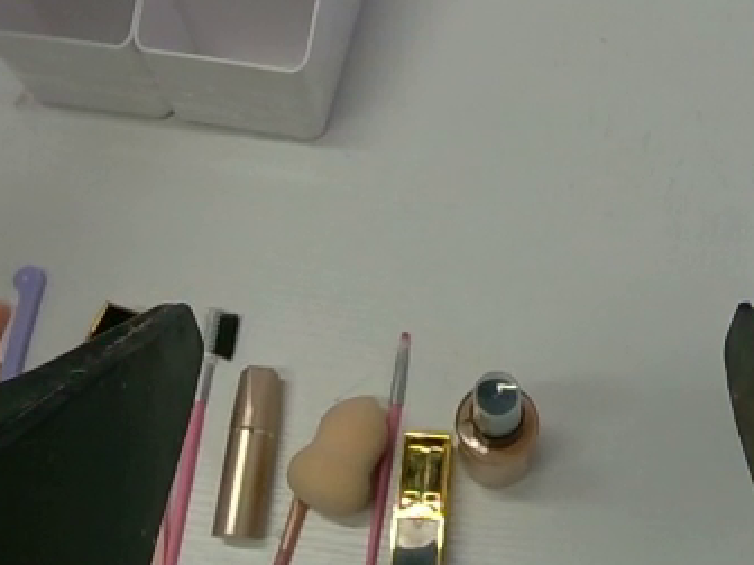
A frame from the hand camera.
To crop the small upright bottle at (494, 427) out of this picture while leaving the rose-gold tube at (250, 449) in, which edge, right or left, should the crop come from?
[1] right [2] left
[1] right

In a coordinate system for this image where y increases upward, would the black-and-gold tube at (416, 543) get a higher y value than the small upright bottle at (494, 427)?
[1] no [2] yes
[1] no

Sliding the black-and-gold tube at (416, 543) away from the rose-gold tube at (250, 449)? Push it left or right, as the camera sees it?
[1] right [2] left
[1] right

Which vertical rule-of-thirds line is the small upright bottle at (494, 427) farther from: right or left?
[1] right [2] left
[2] left

